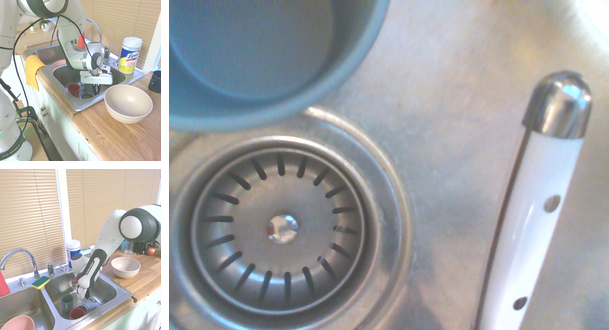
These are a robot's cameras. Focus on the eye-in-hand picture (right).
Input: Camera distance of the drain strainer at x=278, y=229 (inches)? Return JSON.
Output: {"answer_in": 8.1}
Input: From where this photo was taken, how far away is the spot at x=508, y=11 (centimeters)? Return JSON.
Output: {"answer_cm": 19.7}
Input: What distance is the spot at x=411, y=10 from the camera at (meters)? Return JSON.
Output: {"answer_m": 0.194}
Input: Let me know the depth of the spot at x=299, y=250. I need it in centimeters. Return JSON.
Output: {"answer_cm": 20.7}
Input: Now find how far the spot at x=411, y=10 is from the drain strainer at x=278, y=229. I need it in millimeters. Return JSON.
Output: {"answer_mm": 122}
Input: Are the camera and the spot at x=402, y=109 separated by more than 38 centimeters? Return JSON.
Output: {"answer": false}
